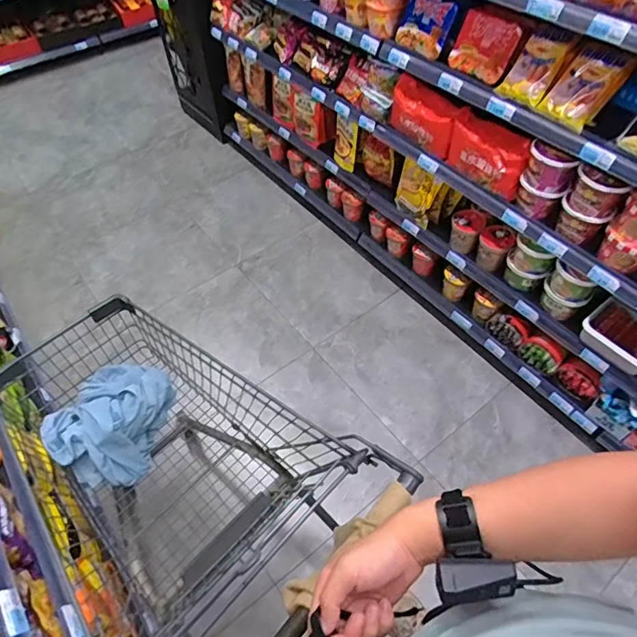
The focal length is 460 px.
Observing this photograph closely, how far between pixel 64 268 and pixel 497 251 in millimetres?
1943

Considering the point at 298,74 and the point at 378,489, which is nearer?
the point at 378,489

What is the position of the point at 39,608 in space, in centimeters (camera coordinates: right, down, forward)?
(-53.8, 55.9, 89.3)

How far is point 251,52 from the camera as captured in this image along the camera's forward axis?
224.9 centimetres

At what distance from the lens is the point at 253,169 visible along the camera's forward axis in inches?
106.13

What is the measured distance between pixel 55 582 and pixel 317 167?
6.249ft

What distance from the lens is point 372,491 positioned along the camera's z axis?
1535mm

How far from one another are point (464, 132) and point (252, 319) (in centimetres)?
108.4

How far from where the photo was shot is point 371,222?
2.055 metres

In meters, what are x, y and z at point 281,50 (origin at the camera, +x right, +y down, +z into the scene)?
(-0.161, -1.160, 2.009)

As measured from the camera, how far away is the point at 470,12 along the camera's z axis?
1332 mm

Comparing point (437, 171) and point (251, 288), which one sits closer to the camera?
point (437, 171)

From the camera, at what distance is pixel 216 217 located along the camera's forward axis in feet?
8.045

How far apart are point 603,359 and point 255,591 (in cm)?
127.2

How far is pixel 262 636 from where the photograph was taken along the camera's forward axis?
1.331m

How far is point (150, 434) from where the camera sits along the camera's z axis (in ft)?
3.838

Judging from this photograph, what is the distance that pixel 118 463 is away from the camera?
1.089 metres

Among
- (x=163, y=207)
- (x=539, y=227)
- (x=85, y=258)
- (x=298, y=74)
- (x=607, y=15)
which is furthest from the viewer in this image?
(x=163, y=207)

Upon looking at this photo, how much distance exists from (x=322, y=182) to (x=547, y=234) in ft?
3.931

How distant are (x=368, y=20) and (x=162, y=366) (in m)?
1.306

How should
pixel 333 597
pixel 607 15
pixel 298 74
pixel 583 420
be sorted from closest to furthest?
pixel 333 597 → pixel 607 15 → pixel 583 420 → pixel 298 74

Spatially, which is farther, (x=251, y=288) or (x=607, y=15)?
(x=251, y=288)

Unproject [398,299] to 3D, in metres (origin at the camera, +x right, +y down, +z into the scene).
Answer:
(0.355, -0.087, 2.068)
